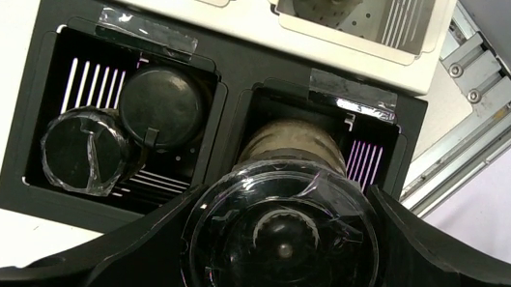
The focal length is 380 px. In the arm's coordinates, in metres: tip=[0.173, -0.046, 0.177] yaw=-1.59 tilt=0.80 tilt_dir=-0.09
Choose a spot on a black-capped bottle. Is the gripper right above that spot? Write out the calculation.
Black-capped bottle: at (280, 249)
Spot straight below the gripper: (288, 196)
Gap right in the picture ≈ -0.003 m
Gap up in the picture ≈ -0.008 m
Picture right, in the arm's axes = (cos(yaw), sin(yaw)) = (cos(-1.59), sin(-1.59)) = (-0.019, -1.000)
Picture up, in the arm's axes = (-sin(yaw), cos(yaw)) = (1.000, -0.019)
Move = gap right × picture right + gap up × picture up = -0.003 × (-0.019, -1.000) + (-0.008) × (1.000, -0.019) = (-0.008, 0.003) m
New position = tip + move = (0.173, -0.046) + (-0.008, 0.003) = (0.165, -0.043) m
Length of the move = √((-0.008)² + 0.003²) = 0.009 m
Lined up (within 0.02 m)? 0.009 < 0.02, so yes
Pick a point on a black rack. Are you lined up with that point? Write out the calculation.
Black rack: at (230, 122)
Spot straight below the gripper: (288, 196)
Gap right in the picture ≈ -0.027 m
Gap up in the picture ≈ 0.028 m
Picture right, in the arm's axes = (cos(yaw), sin(yaw)) = (cos(-1.59), sin(-1.59)) = (-0.019, -1.000)
Picture up, in the arm's axes = (-sin(yaw), cos(yaw)) = (1.000, -0.019)
Move = gap right × picture right + gap up × picture up = -0.027 × (-0.019, -1.000) + 0.028 × (1.000, -0.019) = (0.029, 0.026) m
New position = tip + move = (0.173, -0.046) + (0.029, 0.026) = (0.202, -0.020) m
Length of the move = √(0.029² + 0.026²) = 0.039 m
Lined up (within 0.02 m)? 0.039 ≥ 0.02, so no
